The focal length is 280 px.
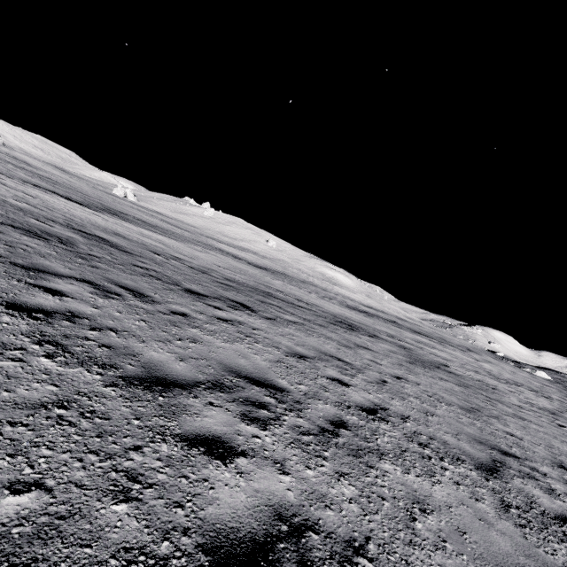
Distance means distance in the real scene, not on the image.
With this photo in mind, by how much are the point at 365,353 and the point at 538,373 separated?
2892 inches

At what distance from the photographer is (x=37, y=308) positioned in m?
4.06

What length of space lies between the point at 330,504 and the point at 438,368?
46.4ft

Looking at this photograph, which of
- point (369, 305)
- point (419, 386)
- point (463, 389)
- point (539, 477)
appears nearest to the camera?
point (539, 477)

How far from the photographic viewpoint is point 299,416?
4156 millimetres

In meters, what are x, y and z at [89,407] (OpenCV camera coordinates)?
(-1.82, 1.16, 2.66)

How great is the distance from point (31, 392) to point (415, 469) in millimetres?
4695

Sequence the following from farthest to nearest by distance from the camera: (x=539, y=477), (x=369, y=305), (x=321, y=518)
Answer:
(x=369, y=305) > (x=539, y=477) > (x=321, y=518)

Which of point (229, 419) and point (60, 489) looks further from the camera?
point (229, 419)

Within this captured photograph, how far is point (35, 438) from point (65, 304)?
3066 millimetres

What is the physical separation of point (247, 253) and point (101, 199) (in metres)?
26.3

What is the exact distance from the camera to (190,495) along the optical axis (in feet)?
7.24

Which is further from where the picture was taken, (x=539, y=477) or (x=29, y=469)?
(x=539, y=477)

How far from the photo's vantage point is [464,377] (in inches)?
596

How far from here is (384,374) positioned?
8.88 metres

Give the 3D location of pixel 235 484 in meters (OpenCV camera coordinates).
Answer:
(-0.42, 1.77, 2.49)

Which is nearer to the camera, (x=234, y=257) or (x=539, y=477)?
(x=539, y=477)

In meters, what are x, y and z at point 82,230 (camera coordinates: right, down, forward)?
(-8.31, -2.18, 11.74)

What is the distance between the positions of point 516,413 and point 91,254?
16581 millimetres

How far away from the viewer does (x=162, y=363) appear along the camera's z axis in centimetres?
402

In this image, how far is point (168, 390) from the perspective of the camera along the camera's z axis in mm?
3457

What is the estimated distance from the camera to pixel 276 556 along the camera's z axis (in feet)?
6.63

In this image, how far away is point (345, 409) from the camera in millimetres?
5066
